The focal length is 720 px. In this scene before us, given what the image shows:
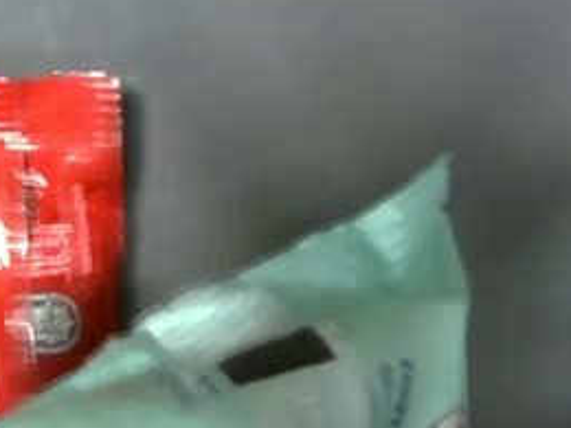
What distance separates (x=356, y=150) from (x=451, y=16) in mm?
27

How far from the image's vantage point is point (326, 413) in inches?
2.73

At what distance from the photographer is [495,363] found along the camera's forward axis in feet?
0.429

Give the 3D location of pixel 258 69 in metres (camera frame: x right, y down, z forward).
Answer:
(-0.005, -0.024, 0.124)

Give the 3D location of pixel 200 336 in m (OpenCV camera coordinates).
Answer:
(-0.009, 0.013, 0.072)

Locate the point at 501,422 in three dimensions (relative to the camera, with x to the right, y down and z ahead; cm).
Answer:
(3.9, 3.8, 13.2)

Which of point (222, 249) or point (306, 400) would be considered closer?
point (306, 400)

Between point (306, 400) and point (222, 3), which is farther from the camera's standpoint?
point (222, 3)

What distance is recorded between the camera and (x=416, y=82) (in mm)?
126

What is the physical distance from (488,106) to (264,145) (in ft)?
0.128

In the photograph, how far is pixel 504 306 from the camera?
0.428ft

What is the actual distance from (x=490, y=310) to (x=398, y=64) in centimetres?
4.6

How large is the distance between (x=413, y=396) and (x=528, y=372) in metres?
0.064

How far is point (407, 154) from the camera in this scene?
0.127 m

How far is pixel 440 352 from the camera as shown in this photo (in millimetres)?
80

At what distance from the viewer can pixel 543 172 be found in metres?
0.130

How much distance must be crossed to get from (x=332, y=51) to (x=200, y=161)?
0.029 m

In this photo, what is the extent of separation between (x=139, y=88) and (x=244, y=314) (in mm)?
60

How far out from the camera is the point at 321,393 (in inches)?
2.74

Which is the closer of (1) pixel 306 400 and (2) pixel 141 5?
(1) pixel 306 400

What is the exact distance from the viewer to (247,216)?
12.4 centimetres
